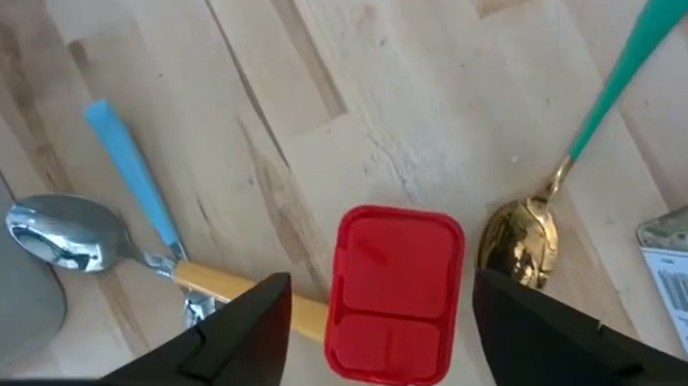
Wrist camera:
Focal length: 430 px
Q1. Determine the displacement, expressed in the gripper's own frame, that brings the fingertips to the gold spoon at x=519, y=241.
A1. Move the gripper 7.7 centimeters to the right, 3.0 centimeters down and 9.9 centimeters forward.

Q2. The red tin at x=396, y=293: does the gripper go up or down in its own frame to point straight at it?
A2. In gripper coordinates, pointing straight at the red tin at x=396, y=293 requires the gripper to move down.

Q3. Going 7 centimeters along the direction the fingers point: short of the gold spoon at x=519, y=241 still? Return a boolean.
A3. True

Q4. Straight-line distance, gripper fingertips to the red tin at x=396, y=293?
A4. Close to 4.9 centimeters.

